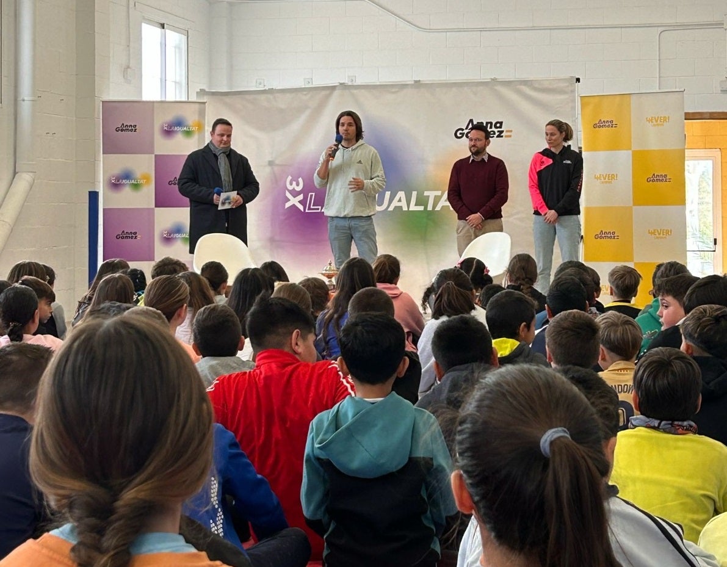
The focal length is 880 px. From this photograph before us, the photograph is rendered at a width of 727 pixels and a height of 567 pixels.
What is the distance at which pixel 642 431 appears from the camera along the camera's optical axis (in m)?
1.87

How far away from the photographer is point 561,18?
29.0ft

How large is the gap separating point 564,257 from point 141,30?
176 inches

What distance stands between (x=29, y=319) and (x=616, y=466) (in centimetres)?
211

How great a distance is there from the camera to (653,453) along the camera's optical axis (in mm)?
1826

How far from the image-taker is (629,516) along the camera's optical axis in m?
1.23

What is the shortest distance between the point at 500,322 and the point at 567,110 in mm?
4670

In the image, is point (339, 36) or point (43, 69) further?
point (339, 36)

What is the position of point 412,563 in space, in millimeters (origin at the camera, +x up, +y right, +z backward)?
(-594, 104, -1871)

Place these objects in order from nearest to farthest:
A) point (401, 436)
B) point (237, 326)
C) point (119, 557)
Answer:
point (119, 557), point (401, 436), point (237, 326)

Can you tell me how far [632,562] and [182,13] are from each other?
867cm

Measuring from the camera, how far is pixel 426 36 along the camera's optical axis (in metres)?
9.16

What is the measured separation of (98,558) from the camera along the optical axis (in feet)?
2.56

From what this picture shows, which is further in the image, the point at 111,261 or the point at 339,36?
the point at 339,36

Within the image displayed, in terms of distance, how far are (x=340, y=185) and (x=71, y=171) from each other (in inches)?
88.3

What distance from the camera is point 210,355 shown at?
2.54 meters

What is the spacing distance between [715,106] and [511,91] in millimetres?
2575

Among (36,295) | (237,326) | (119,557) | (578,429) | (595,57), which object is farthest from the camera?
(595,57)

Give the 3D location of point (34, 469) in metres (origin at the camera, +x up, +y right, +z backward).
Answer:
(-0.18, -0.31, -0.83)

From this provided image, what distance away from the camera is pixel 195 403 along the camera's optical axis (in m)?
0.85

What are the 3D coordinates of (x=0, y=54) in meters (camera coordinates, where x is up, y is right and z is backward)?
(1.64, -2.60, -6.30)

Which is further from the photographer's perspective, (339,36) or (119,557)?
(339,36)

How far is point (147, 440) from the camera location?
0.82m
